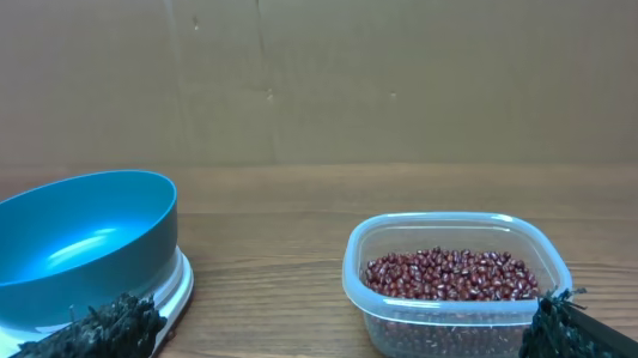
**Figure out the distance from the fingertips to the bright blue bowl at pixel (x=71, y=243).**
38.5 centimetres

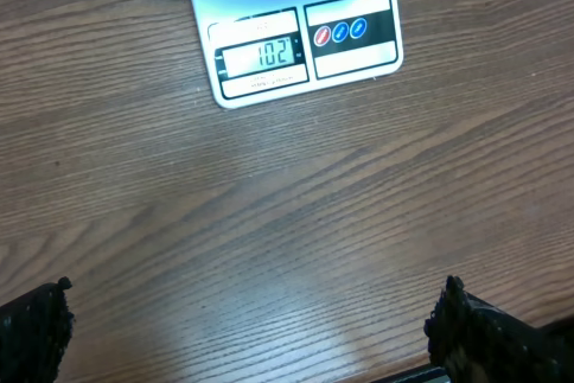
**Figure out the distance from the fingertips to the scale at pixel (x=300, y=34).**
24.0 centimetres

